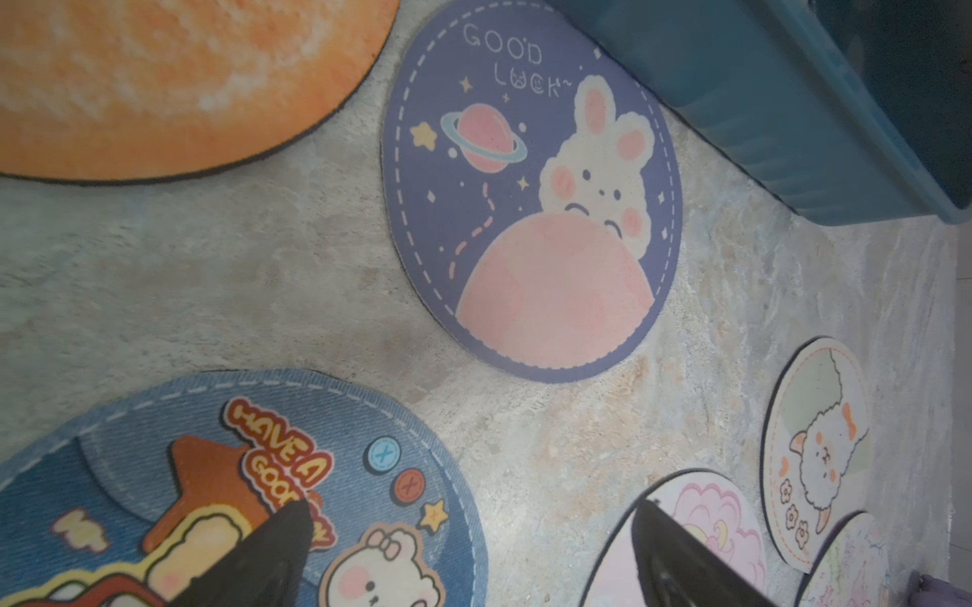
> Tell me how the hand must move, in its own frame, to be at the blue cartoon coaster at x=531, y=167. Measure in meters.
right 0.026 m, up 0.072 m, forward 0.111 m
> I want to know how far the alpaca coaster at x=818, y=418 is from the camera. Measure in meters.
about 0.276 m
